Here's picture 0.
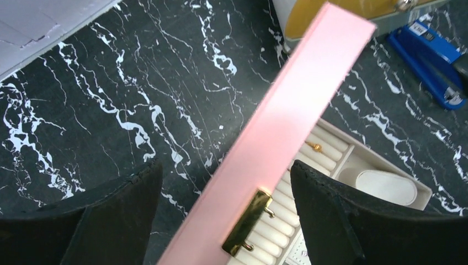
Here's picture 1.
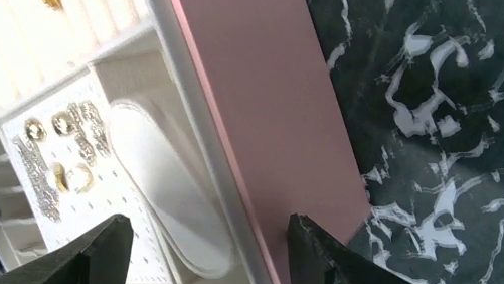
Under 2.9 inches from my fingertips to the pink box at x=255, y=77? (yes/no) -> Yes
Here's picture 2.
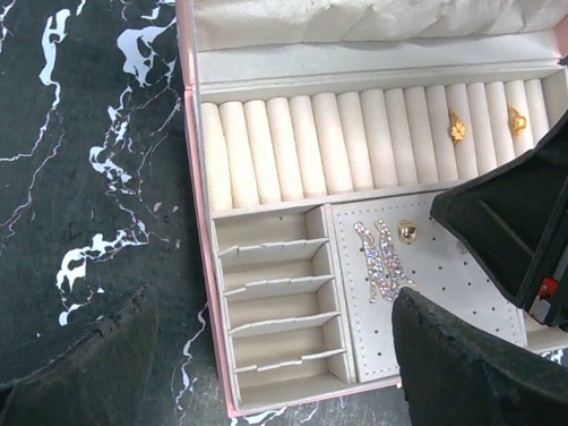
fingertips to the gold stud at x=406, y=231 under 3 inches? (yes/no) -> No
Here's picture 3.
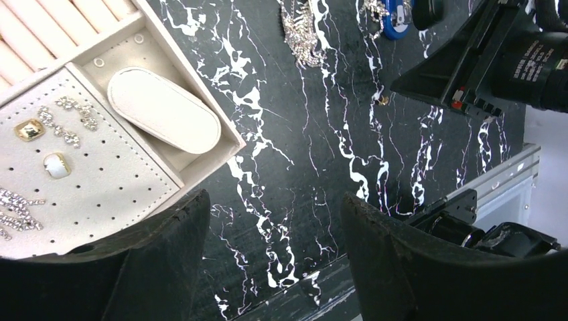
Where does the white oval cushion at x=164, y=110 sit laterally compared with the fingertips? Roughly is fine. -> 3 inches left
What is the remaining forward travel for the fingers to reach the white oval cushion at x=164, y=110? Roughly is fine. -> 2 inches
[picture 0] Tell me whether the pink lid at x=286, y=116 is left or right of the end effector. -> Right
